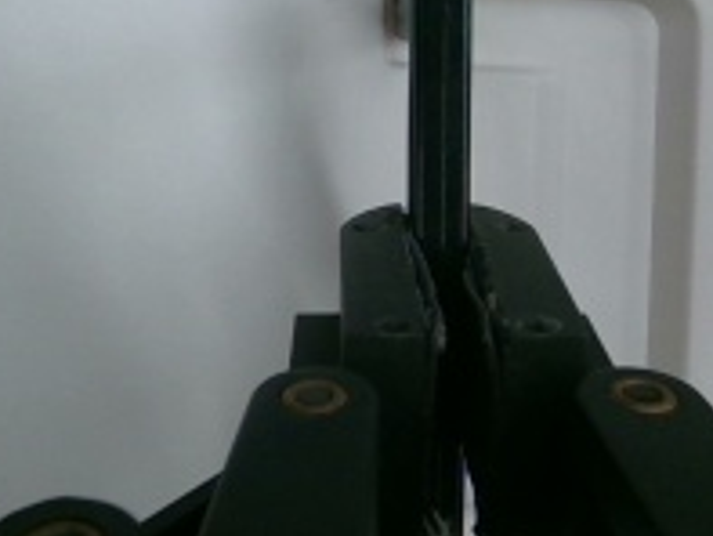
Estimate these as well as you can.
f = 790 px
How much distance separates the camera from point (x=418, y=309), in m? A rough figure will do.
Approximately 0.08 m
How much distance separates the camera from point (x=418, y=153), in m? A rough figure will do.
Approximately 0.10 m
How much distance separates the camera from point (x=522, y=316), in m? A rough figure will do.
Approximately 0.08 m
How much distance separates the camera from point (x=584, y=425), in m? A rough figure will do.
Approximately 0.07 m
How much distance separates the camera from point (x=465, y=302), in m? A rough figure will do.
Approximately 0.09 m
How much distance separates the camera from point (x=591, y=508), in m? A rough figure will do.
Approximately 0.07 m
